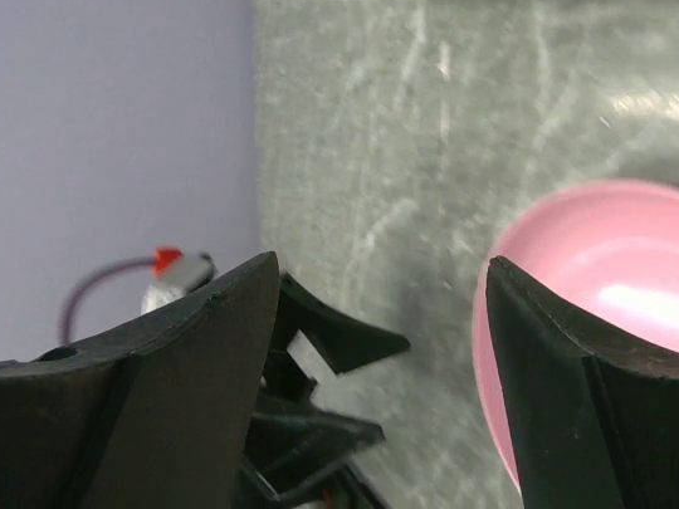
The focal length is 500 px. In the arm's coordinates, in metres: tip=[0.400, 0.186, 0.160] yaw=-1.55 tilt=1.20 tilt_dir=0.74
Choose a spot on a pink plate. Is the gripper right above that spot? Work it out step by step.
Pink plate: at (648, 257)
Going straight down, the gripper lands at: (656, 231)
Gap right in the image ≈ -0.006 m
Gap up in the image ≈ -0.013 m
Image right, in the arm's axes = (cos(yaw), sin(yaw)) = (cos(-1.55), sin(-1.55)) = (0.021, -1.000)
Image up, in the arm's axes = (-sin(yaw), cos(yaw)) = (1.000, 0.021)
Move = gap right × image right + gap up × image up = -0.006 × (0.021, -1.000) + (-0.013) × (1.000, 0.021) = (-0.013, 0.006) m
Goal = tip + move = (0.400, 0.186) + (-0.013, 0.006) = (0.387, 0.192) m
Length of the move = √((-0.013)² + 0.006²) = 0.014 m
Lined up (within 0.02 m)? 0.014 < 0.02, so yes
